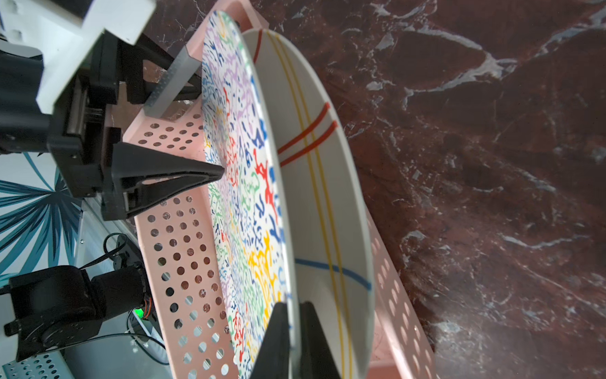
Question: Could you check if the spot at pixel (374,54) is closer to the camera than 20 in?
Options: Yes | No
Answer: Yes

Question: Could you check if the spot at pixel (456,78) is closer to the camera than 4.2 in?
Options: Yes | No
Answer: No

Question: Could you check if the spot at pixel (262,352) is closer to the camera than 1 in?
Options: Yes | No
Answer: No

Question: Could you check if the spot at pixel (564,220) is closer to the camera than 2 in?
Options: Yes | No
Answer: No

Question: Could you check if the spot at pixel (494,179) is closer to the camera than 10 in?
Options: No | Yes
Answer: Yes

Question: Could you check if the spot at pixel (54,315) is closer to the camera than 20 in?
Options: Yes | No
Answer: Yes

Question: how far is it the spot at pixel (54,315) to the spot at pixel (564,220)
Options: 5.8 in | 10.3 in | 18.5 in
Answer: 18.5 in

